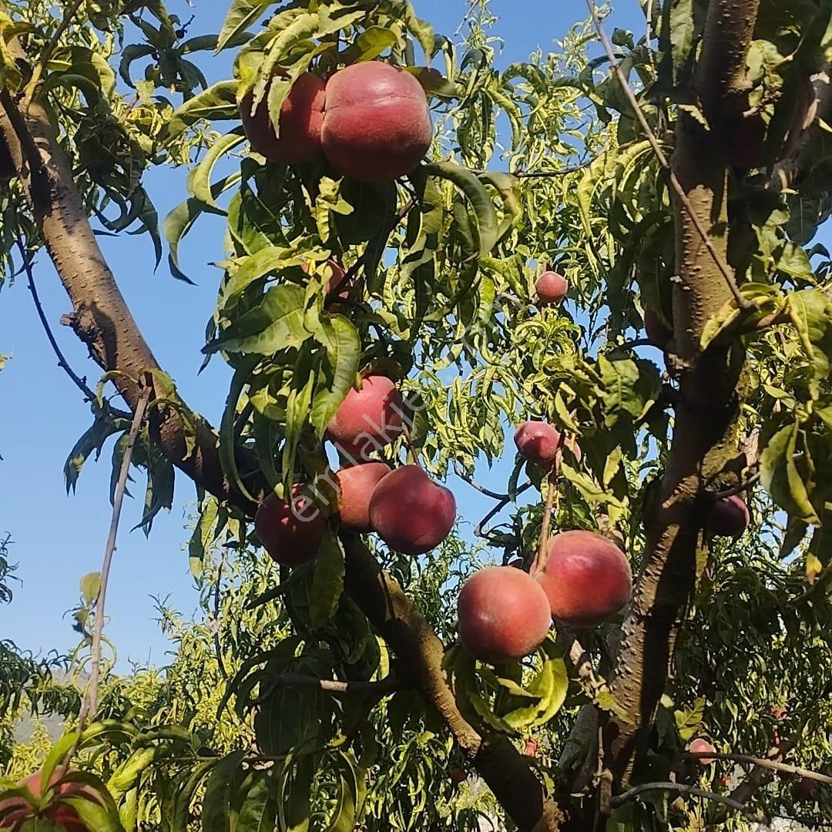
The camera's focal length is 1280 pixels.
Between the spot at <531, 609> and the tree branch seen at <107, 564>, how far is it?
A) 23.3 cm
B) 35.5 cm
B)
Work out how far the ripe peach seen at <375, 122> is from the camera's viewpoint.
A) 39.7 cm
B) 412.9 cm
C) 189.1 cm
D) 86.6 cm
D)
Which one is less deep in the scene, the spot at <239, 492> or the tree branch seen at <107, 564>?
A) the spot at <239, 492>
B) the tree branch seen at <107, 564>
B)
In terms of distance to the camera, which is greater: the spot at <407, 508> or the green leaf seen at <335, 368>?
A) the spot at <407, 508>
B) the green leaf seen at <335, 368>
A)
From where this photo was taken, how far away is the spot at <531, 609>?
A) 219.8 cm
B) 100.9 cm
B)
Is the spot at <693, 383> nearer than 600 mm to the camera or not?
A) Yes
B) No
B)
